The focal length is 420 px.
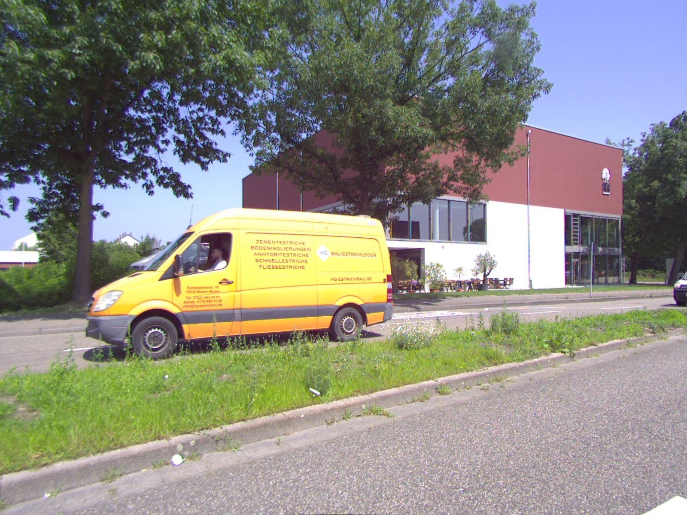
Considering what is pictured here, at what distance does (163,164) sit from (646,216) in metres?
43.0

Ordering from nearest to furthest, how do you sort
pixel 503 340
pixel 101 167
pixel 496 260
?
pixel 503 340
pixel 101 167
pixel 496 260

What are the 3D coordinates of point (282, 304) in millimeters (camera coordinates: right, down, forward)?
(-1146, 863, 7950)

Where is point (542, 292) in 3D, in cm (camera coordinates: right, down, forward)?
(1157, 194, 2470)

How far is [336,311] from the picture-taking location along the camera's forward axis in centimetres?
855

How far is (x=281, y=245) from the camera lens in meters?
8.06

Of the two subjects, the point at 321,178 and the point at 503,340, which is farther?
the point at 321,178

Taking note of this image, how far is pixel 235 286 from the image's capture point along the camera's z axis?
754 centimetres

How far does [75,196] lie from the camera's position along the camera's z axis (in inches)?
558

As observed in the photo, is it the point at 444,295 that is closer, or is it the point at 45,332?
the point at 45,332

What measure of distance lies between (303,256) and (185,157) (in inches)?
388

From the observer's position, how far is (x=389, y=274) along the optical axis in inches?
364

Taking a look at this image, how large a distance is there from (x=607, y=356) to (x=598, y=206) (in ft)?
146

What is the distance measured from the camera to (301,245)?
8239mm

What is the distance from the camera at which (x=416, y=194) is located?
22.4 m

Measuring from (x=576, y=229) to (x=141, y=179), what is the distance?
135 feet

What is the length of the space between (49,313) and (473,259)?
26.1m

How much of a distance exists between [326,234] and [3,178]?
10866 mm

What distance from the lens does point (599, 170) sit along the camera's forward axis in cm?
4472

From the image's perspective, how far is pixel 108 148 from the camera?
1534cm

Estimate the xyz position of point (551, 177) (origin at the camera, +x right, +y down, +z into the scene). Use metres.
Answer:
(19.90, -7.40, 40.69)

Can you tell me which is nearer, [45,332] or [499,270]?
[45,332]

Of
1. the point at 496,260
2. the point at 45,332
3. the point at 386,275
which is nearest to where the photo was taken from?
the point at 386,275
